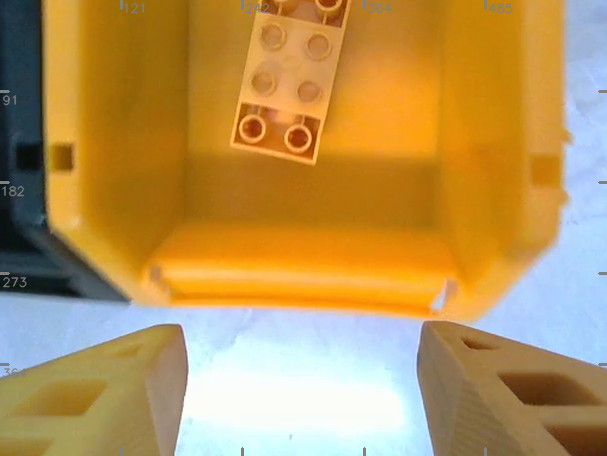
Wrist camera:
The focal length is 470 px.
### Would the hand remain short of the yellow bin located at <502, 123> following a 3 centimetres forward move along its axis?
yes

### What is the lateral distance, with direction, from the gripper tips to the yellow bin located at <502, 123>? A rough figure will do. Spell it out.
five centimetres right

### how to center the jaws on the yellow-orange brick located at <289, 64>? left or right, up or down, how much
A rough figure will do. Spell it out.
zero centimetres left / four centimetres up

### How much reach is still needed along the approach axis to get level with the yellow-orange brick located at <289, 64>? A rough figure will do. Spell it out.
nine centimetres

